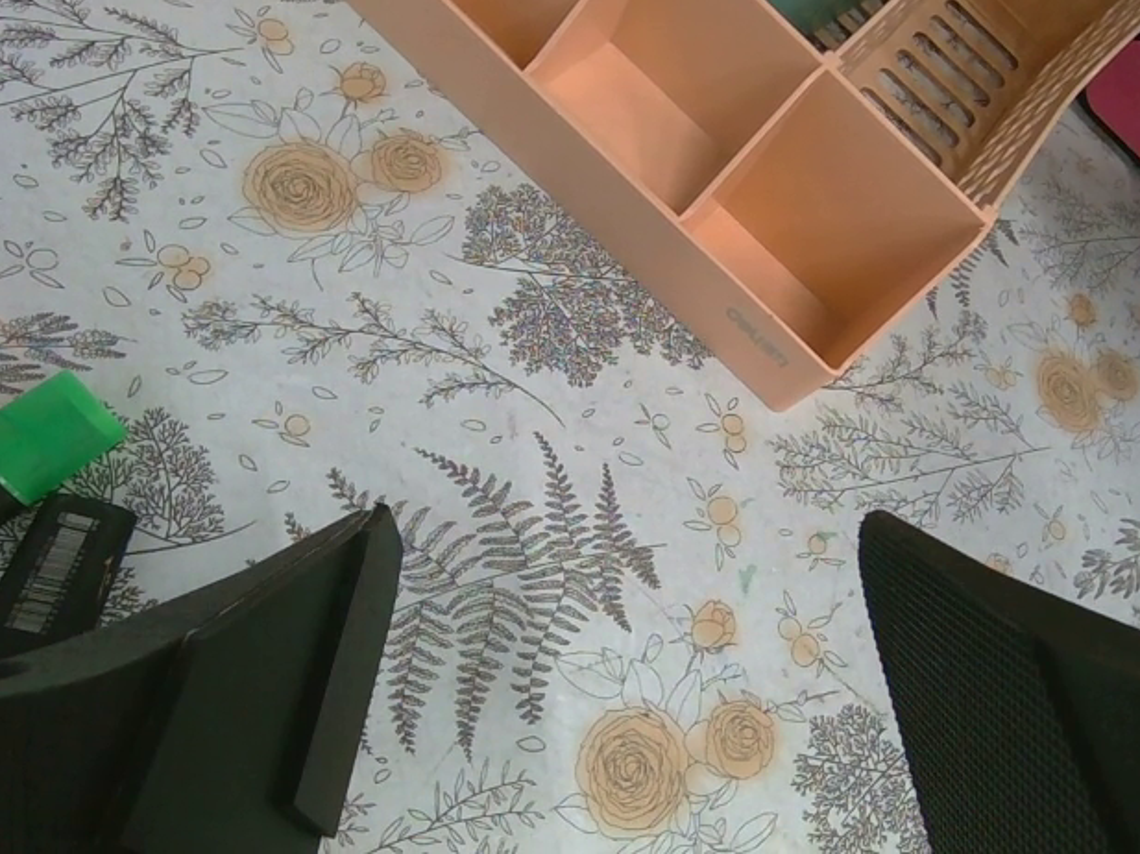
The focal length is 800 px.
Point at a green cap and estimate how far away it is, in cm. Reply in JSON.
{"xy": [52, 429], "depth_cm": 22.3}
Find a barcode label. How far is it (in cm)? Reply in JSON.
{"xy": [41, 596], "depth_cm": 21.0}
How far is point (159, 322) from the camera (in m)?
0.257
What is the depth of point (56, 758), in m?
0.062
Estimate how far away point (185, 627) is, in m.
0.087
